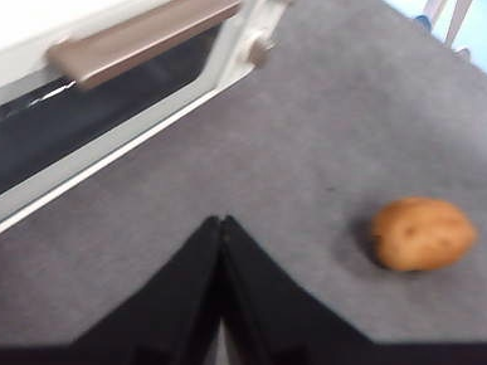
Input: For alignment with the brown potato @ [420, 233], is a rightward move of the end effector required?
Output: yes
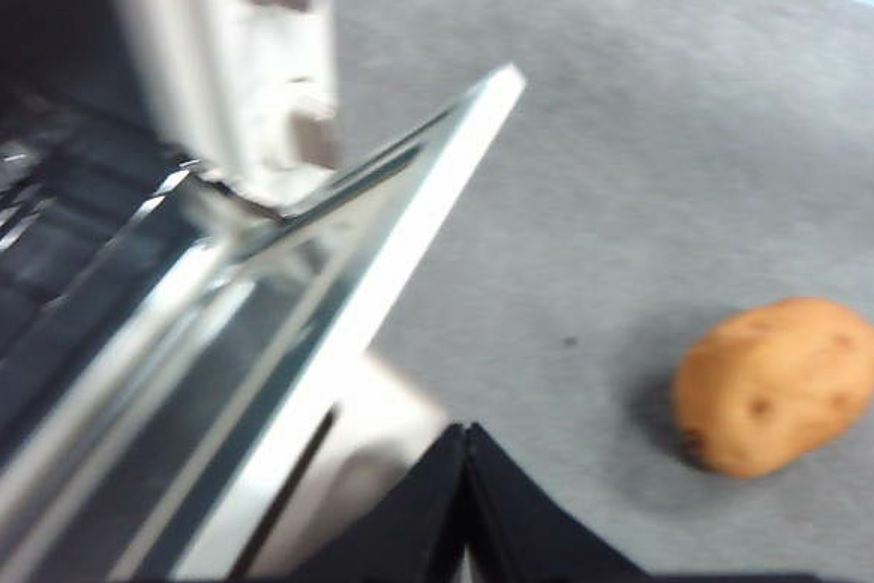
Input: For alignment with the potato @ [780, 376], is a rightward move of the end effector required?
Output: yes
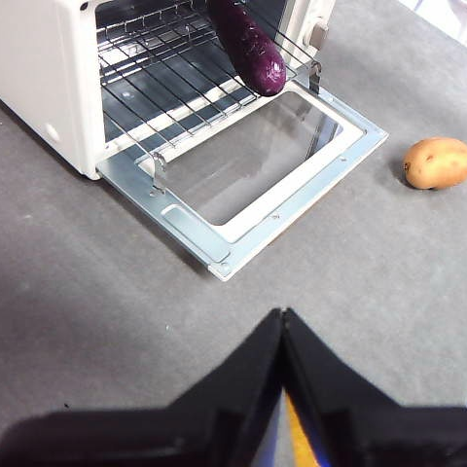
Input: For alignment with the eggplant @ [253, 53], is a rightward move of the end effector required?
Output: no
